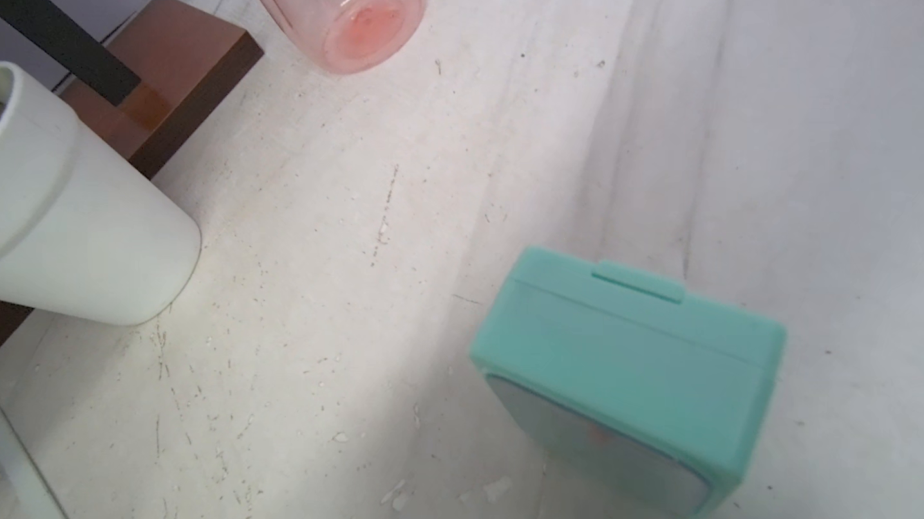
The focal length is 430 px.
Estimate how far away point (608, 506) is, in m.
0.14
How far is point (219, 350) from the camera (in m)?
0.21
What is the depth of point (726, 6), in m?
0.20
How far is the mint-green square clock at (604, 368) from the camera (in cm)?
8.4
